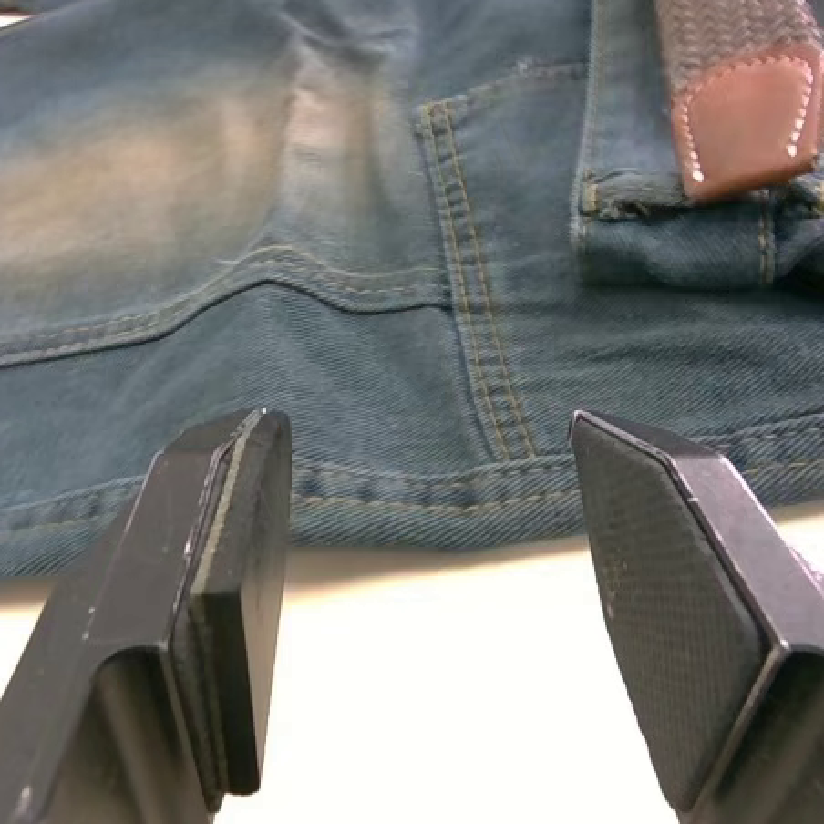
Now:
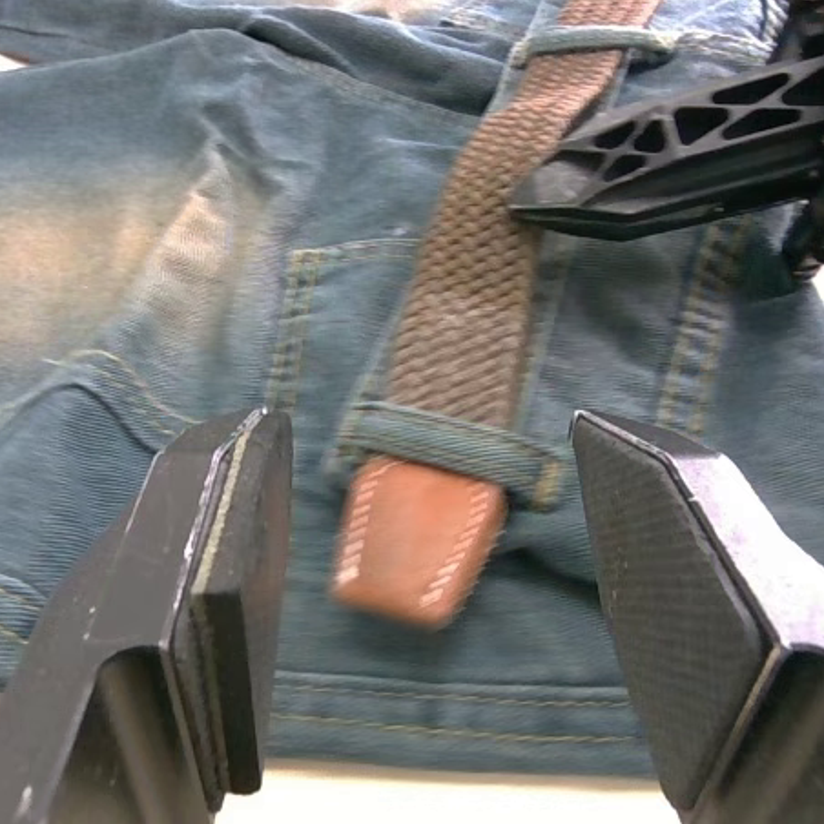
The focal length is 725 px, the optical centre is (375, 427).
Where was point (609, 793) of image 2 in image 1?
hidden
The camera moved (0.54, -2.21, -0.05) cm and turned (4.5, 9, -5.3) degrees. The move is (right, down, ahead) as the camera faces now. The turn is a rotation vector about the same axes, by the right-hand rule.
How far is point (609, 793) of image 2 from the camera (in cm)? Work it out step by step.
Same point in image 1: hidden, so can't triangulate
Estimated depth ≈ 14.9 cm
